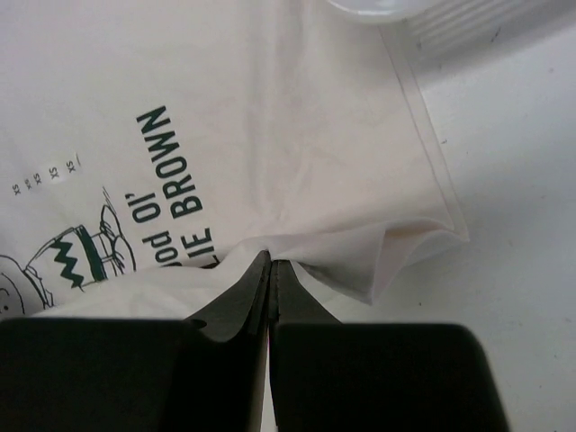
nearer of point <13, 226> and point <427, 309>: point <427, 309>
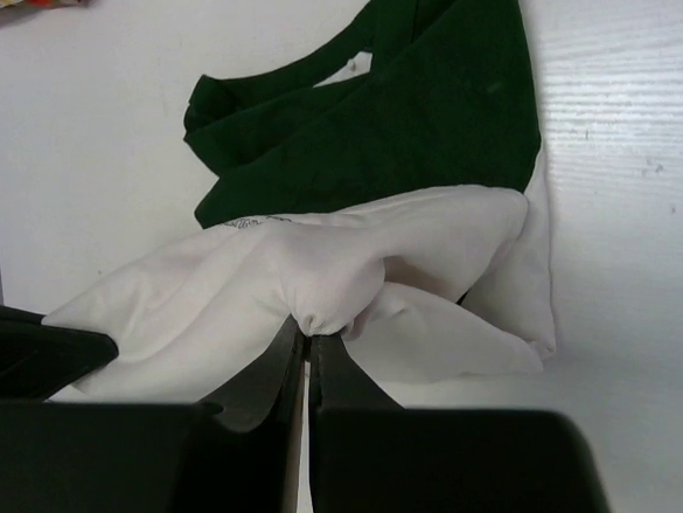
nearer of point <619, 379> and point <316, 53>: point <619, 379>
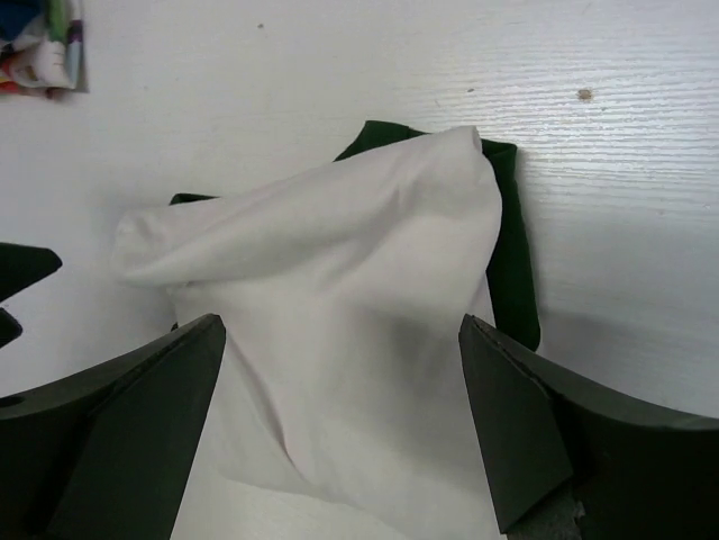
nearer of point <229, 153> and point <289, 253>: point <289, 253>
